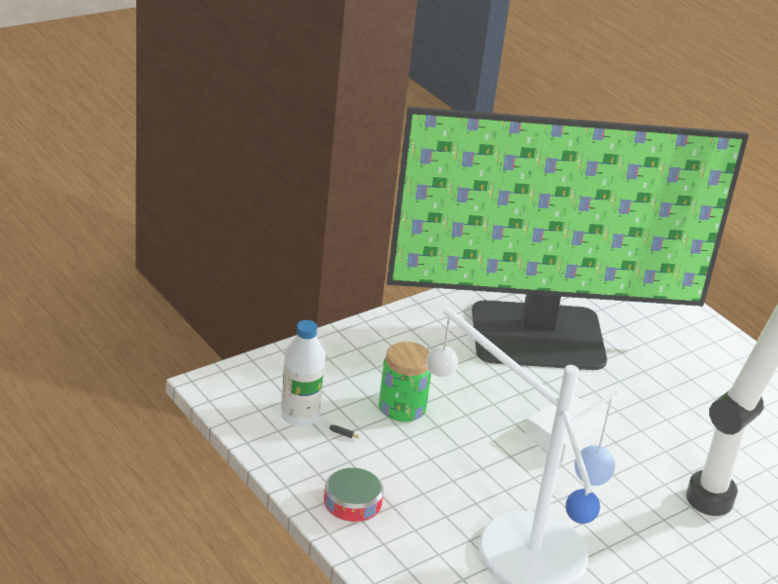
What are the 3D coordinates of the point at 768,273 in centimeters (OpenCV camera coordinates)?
(110.7, -5.5, 447.4)

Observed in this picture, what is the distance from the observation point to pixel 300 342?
7.491 ft

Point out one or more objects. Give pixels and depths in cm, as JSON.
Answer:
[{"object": "monitor", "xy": [558, 221], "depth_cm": 246.5}, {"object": "ball", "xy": [596, 464], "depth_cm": 211.4}]

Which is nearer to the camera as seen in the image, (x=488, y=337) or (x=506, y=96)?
(x=488, y=337)

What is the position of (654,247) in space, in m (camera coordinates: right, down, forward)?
(0.433, -0.072, 2.498)

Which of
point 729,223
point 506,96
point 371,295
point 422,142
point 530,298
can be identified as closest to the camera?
point 422,142

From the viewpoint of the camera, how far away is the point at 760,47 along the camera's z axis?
5741mm

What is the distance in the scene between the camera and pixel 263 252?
11.637 feet

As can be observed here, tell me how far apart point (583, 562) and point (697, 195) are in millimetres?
644

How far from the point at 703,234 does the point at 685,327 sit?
0.789ft

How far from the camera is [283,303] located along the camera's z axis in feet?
11.591

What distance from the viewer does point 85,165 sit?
4.588 m

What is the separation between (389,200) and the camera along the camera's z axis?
11.014ft

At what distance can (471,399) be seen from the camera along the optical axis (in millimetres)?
2447

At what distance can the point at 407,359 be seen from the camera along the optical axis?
2.339m

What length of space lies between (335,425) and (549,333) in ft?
1.497

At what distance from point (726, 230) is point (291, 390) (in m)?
2.628

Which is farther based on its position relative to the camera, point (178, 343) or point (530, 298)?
point (178, 343)
